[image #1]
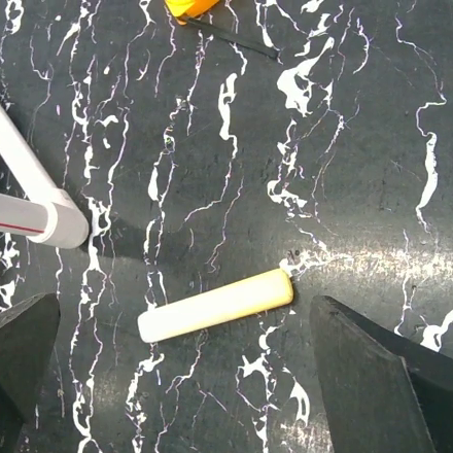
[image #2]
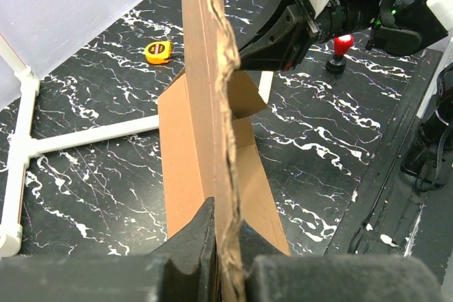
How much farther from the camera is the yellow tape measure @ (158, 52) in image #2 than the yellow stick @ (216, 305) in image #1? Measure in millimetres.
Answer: 366 millimetres
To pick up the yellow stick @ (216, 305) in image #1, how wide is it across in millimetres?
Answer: 24 millimetres
